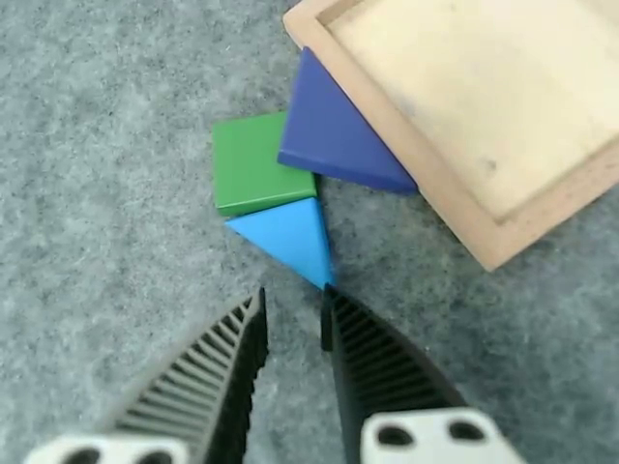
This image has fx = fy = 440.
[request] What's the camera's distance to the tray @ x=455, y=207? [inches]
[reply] Its depth is about 5in.
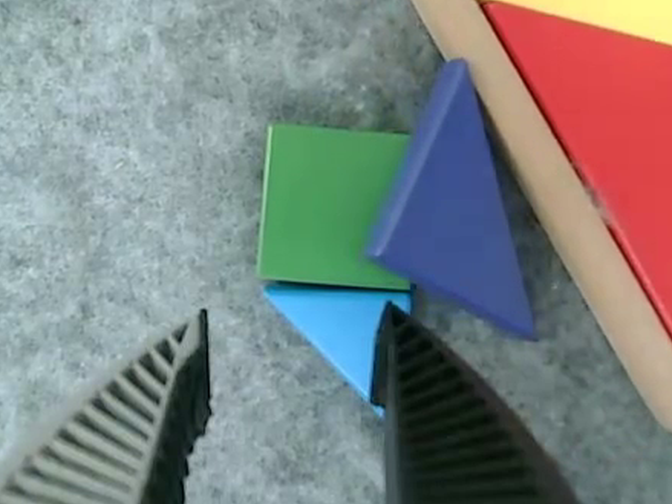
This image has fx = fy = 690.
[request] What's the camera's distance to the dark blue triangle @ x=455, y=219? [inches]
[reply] Its depth is about 6in.
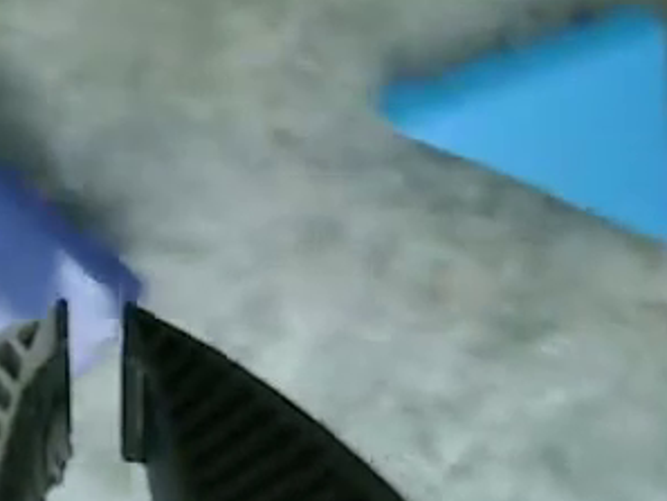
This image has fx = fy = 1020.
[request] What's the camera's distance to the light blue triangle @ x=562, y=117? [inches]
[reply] Its depth is about 5in.
